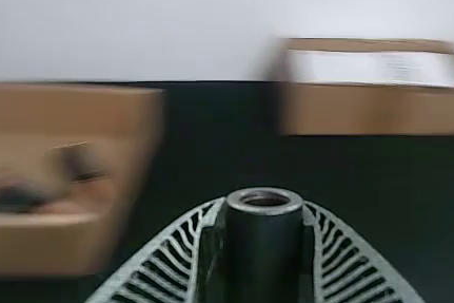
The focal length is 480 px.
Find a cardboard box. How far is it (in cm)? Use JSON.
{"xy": [386, 109], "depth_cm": 41.6}
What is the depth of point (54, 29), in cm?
46.2
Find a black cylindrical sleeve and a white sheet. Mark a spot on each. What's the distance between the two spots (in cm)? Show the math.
Black cylindrical sleeve: at (263, 276), depth ≈ 12.0 cm
White sheet: at (380, 67), depth ≈ 46.2 cm
Gap across the image ≈ 14.4 cm
Depth gap = 46.2 − 12.0 = 34.2 cm
Straight-line distance = √(gap across the image² + depth gap²) = √(14.4² + 34.2²) = 37.1 cm
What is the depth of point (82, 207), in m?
0.327
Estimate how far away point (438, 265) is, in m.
0.303
